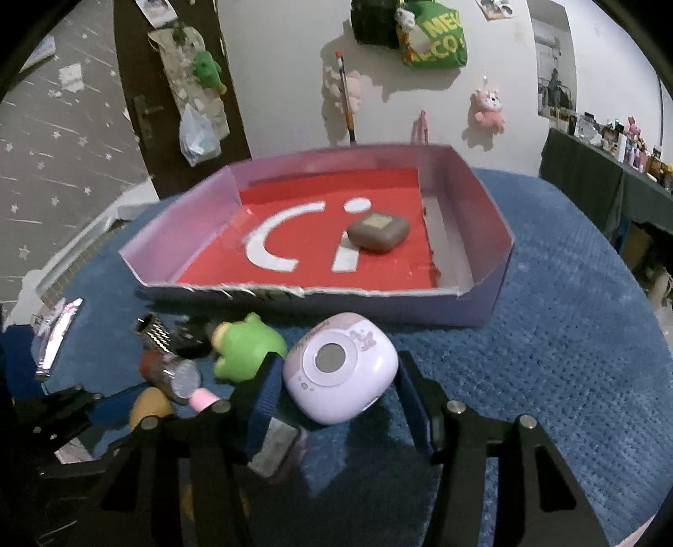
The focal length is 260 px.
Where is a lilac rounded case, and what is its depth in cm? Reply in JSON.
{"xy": [340, 378], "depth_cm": 10.0}
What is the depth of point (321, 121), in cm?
122.0
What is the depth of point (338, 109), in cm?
114.9
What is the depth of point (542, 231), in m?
0.220
